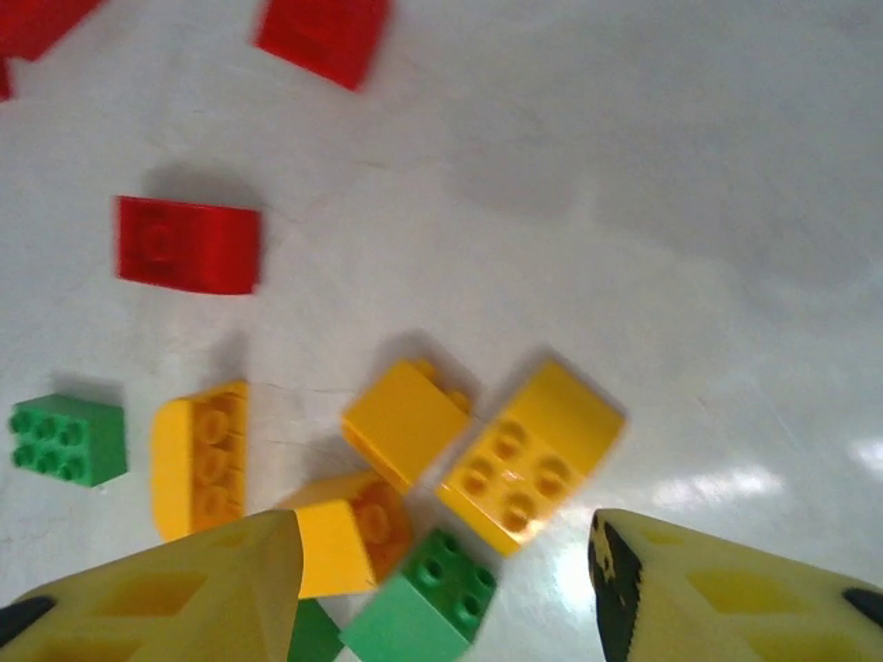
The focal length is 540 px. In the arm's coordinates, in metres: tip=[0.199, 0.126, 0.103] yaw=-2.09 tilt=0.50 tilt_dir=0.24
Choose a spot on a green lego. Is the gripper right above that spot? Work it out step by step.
Green lego: at (72, 440)
Where the gripper would land: (529, 425)
Offset right in the picture ≈ -0.198 m
Offset up in the picture ≈ -0.023 m
Picture right, in the arm's axes = (cos(yaw), sin(yaw)) = (cos(-2.09), sin(-2.09)) = (-0.496, -0.868)
Picture up, in the arm's axes = (-sin(yaw), cos(yaw)) = (0.868, -0.496)
Move = offset right · picture right + offset up · picture up = -0.198 · (-0.496, -0.868) + (-0.023) · (0.868, -0.496) = (0.078, 0.183) m
Target = tip + move = (0.199, 0.126) + (0.078, 0.183) = (0.277, 0.309) m
Distance to move = √(0.078² + 0.183²) = 0.199 m
Lined up (within 0.02 m)? 0.199 ≥ 0.02, so no
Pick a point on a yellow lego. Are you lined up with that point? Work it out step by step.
Yellow lego: at (544, 444)
Where the gripper would land: (529, 425)
Offset right in the picture ≈ 0.004 m
Offset up in the picture ≈ -0.006 m
Picture right, in the arm's axes = (cos(yaw), sin(yaw)) = (cos(-2.09), sin(-2.09)) = (-0.496, -0.868)
Picture up, in the arm's axes = (-sin(yaw), cos(yaw)) = (0.868, -0.496)
Move = offset right · picture right + offset up · picture up = 0.004 · (-0.496, -0.868) + (-0.006) · (0.868, -0.496) = (-0.007, 0.000) m
Target = tip + move = (0.199, 0.126) + (-0.007, 0.000) = (0.192, 0.126) m
Distance to move = √((-0.007)² + 0.000²) = 0.007 m
Lined up (within 0.02 m)? 0.007 < 0.02, so yes
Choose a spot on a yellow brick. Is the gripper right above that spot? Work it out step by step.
Yellow brick: at (403, 421)
Where the gripper would land: (529, 425)
Offset right in the picture ≈ -0.039 m
Offset up in the picture ≈ 0.000 m
Picture right, in the arm's axes = (cos(yaw), sin(yaw)) = (cos(-2.09), sin(-2.09)) = (-0.496, -0.868)
Picture up, in the arm's axes = (-sin(yaw), cos(yaw)) = (0.868, -0.496)
Move = offset right · picture right + offset up · picture up = -0.039 · (-0.496, -0.868) + 0.000 · (0.868, -0.496) = (0.019, 0.034) m
Target = tip + move = (0.199, 0.126) + (0.019, 0.034) = (0.218, 0.160) m
Distance to move = √(0.019² + 0.034²) = 0.039 m
Lined up (within 0.02 m)? 0.039 ≥ 0.02, so no
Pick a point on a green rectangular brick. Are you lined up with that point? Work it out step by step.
Green rectangular brick: at (313, 635)
Where the gripper would land: (529, 425)
Offset right in the picture ≈ -0.087 m
Offset up in the picture ≈ -0.096 m
Picture right, in the arm's axes = (cos(yaw), sin(yaw)) = (cos(-2.09), sin(-2.09)) = (-0.496, -0.868)
Picture up, in the arm's axes = (-sin(yaw), cos(yaw)) = (0.868, -0.496)
Move = offset right · picture right + offset up · picture up = -0.087 · (-0.496, -0.868) + (-0.096) · (0.868, -0.496) = (-0.040, 0.123) m
Target = tip + move = (0.199, 0.126) + (-0.040, 0.123) = (0.159, 0.249) m
Distance to move = √((-0.040)² + 0.123²) = 0.129 m
Lined up (within 0.02 m)? 0.129 ≥ 0.02, so no
